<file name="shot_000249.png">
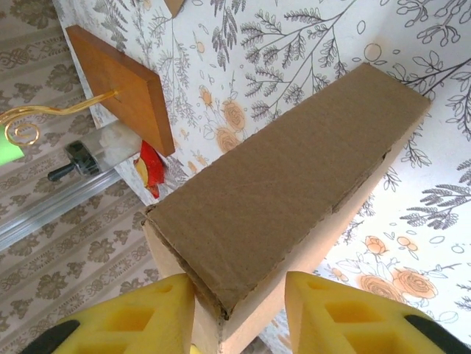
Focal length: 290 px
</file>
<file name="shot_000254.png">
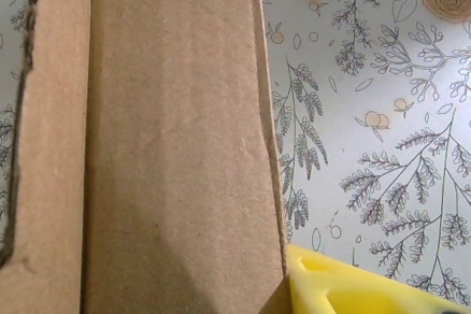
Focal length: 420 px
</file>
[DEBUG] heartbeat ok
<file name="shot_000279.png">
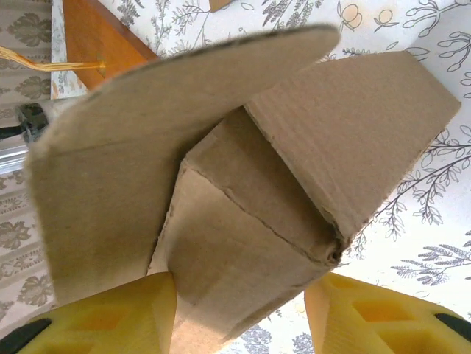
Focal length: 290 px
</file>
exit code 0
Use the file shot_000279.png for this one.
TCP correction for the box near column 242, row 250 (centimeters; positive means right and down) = (0.0, -2.6)
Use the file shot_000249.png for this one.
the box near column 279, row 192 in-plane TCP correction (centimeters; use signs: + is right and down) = (1.3, -2.7)
